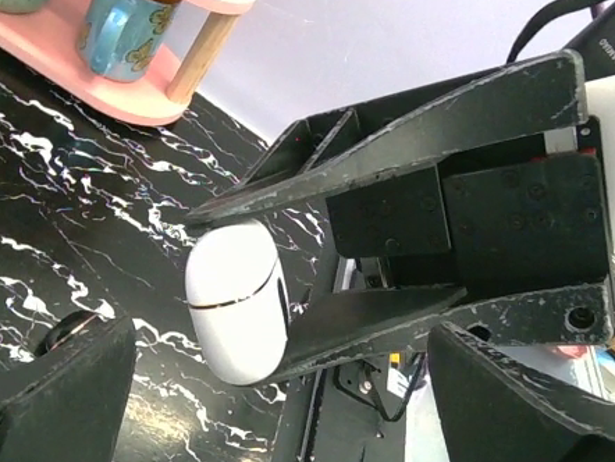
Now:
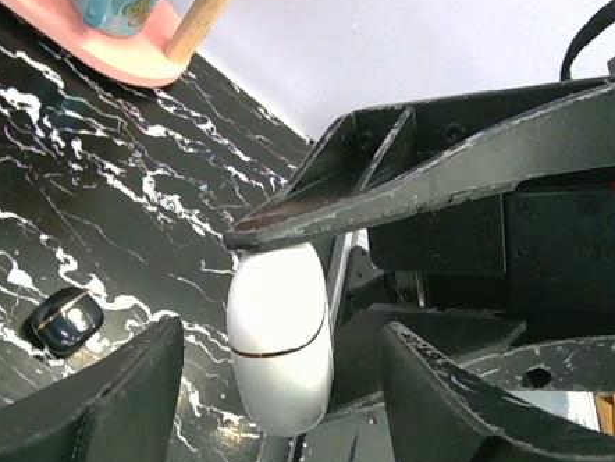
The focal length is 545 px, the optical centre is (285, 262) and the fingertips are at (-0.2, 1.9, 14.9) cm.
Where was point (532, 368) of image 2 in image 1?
[471, 325]
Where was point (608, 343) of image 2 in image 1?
[536, 298]
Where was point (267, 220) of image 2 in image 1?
[220, 203]
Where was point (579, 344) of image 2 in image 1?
[511, 301]
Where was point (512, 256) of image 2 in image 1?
[454, 233]
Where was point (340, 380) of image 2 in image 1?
[295, 341]
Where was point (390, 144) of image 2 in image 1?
[332, 138]
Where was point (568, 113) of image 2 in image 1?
[471, 96]
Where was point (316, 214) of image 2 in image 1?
[259, 194]
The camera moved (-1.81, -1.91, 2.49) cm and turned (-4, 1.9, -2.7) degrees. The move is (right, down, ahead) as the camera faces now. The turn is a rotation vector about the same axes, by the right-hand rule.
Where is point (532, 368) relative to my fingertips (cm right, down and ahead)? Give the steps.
Same point in image 1: (471, 325)
Lens distortion: small
With the camera's turn undone = (471, 325) rotated by (4, -1.9, 2.7) degrees = (448, 294)
Shift in x = 448 - 532 = -84 px
Pixels from centre = 448 - 285 = 163 px
Depth = (focal length * move right - pixels from centre * move ahead) / shift = (545 * (-1.81) - 163 * 2.49) / (-84) = (-986.45 - 405.87) / (-84) = -1392.32 / (-84) = 16.6 cm
Right of the camera = (x - centre x) * depth / focal length = (532 - 285) * 16.6 / 545 = 7.5 cm
Down from the camera = (y - centre y) * depth / focal length = (368 - 262) * 16.6 / 545 = 3.2 cm
Offset = (right, down, depth) - fingertips = (7.5, 3.2, 16.6) - (-0.2, 1.9, 14.9) = (7.7, 1.3, 1.7) cm
Between the fingers? no
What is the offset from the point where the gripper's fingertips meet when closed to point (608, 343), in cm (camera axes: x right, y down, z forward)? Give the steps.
Same point in image 1: (536, 298)
Lens distortion: small
With the camera's turn undone = (536, 298) rotated by (4, -1.9, 2.7) degrees = (513, 271)
Shift in x = 513 - 608 = -95 px
Pixels from centre = 513 - 285 = 228 px
Depth = (focal length * move right - pixels from centre * move ahead) / shift = (545 * (-1.81) - 228 * 2.49) / (-95) = (-986.45 - 567.72) / (-95) = -1554.17 / (-95) = 16.4 cm
Right of the camera = (x - centre x) * depth / focal length = (608 - 285) * 16.4 / 545 = 9.7 cm
Down from the camera = (y - centre y) * depth / focal length = (343 - 262) * 16.4 / 545 = 2.4 cm
Offset = (right, down, depth) - fingertips = (9.7, 2.4, 16.4) - (-0.2, 1.9, 14.9) = (9.9, 0.5, 1.5) cm
Between the fingers? no
